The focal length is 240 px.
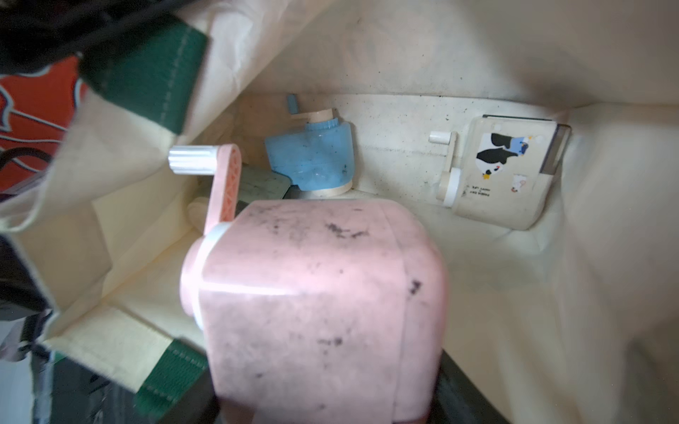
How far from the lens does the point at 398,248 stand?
0.062 m

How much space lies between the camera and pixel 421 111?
0.224 meters

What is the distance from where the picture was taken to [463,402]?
0.063m

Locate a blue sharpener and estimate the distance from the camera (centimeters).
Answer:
(312,158), 23.3 centimeters

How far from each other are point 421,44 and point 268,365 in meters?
0.201

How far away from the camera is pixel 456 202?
20.7 centimetres

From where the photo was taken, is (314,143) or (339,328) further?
(314,143)

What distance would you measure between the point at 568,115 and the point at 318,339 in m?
0.234

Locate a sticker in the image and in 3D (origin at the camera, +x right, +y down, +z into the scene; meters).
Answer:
[499,155], at (0.128, -0.037, 0.183)

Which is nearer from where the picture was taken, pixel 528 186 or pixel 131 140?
pixel 131 140

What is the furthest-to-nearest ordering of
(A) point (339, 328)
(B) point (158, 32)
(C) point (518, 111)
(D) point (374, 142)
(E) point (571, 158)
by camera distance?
(D) point (374, 142)
(C) point (518, 111)
(E) point (571, 158)
(B) point (158, 32)
(A) point (339, 328)

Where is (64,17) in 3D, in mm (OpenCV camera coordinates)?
(-92, -61, 81)

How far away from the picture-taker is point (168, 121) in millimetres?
103

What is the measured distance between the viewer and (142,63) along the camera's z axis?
0.095 m

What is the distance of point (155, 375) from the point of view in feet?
0.526

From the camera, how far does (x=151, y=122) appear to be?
102 mm

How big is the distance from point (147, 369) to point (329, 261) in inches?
7.25

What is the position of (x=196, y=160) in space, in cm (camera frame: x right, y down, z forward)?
(-5.5, -1.8, 9.5)
